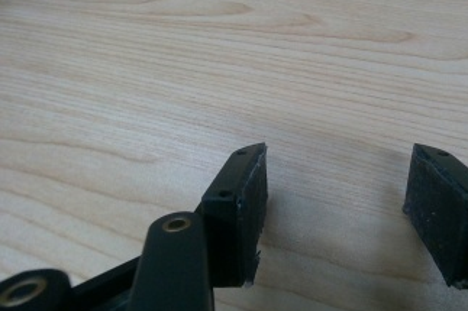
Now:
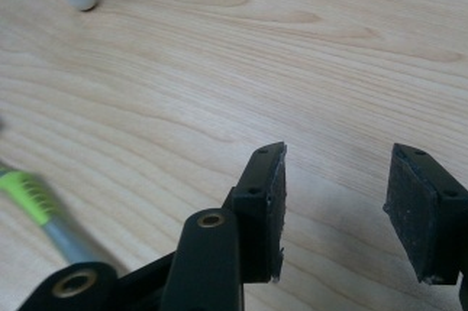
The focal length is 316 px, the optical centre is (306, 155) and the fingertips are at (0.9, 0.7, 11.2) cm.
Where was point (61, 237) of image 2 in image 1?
out of view
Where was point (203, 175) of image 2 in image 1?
[118, 210]
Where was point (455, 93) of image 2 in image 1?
[412, 74]
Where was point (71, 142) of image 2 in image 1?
out of view
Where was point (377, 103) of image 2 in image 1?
[328, 94]
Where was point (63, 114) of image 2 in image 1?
out of view
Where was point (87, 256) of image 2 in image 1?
out of view
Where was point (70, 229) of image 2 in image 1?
out of view
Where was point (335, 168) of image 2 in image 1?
[287, 175]
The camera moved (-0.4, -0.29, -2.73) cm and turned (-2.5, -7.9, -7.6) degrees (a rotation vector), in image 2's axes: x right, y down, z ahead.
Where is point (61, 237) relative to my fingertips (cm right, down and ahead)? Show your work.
In image 1: out of view, so can't triangulate
Depth ~ 12.4 cm
Right of the camera = (x - centre x) * depth / focal length = (61 - 306) * 12.4 / 316 = -9.6 cm
Down from the camera = (y - centre y) * depth / focal length = (237 - 155) * 12.4 / 316 = 3.2 cm
Offset = (right, down, depth) - fingertips = (-9.6, 3.2, 12.4) - (0.9, 0.7, 11.2) = (-10.5, 2.5, 1.2) cm
Would closing now pinch that exact spot? no
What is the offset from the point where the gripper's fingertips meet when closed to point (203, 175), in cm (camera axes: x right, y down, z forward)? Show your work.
In image 1: (118, 210)
Lens distortion: small
Corrected for the turn = (118, 210) rotated by (2.5, 7.9, 7.6) degrees = (169, 172)
Disparity in x = 169 - 203 = -34 px
Pixels from centre = 169 - 306 = -137 px
Depth = (focal length * move right - pixels from centre * move ahead) / disparity = (316 * (-0.4) - (-137) * (-2.73)) / (-34) = (-126.4 - 374.01) / (-34) = -500.41 / (-34) = 14.7 cm
Right of the camera = (x - centre x) * depth / focal length = (203 - 306) * 14.7 / 316 = -4.8 cm
Down from the camera = (y - centre y) * depth / focal length = (175 - 155) * 14.7 / 316 = 0.9 cm
Offset = (right, down, depth) - fingertips = (-4.8, 0.9, 14.7) - (0.9, 0.7, 11.2) = (-5.7, 0.2, 3.5) cm
Would closing now pinch that exact spot? no
